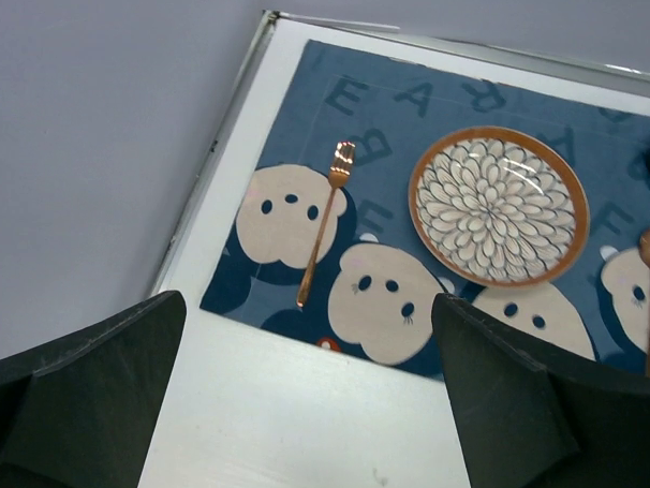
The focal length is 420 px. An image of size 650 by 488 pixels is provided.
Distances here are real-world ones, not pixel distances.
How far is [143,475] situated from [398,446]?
0.26 m

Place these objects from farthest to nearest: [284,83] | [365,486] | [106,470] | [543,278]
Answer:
[284,83] > [543,278] > [365,486] > [106,470]

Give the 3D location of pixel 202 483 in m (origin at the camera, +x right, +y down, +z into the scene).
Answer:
(-0.122, 0.238, 0.409)

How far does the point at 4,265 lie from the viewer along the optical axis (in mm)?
310

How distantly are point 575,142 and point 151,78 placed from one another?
0.52 meters

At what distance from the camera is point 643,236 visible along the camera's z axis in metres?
0.49

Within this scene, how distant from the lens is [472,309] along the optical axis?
0.392ft

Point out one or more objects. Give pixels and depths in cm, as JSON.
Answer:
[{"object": "plate", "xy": [497, 204], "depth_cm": 50.5}, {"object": "fork", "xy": [325, 220], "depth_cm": 50.4}]

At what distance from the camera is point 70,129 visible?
33.9 centimetres

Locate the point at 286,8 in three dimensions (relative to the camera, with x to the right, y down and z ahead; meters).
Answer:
(-0.058, -0.362, 0.645)

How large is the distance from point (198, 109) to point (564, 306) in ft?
1.64

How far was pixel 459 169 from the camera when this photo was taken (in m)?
0.52

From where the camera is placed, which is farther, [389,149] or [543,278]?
[389,149]

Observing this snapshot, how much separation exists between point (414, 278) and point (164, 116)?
33.5 cm

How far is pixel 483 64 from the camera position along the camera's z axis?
59.1 centimetres

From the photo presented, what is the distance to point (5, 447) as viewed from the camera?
6.6cm

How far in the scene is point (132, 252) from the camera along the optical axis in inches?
18.62

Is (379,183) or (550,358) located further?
(379,183)
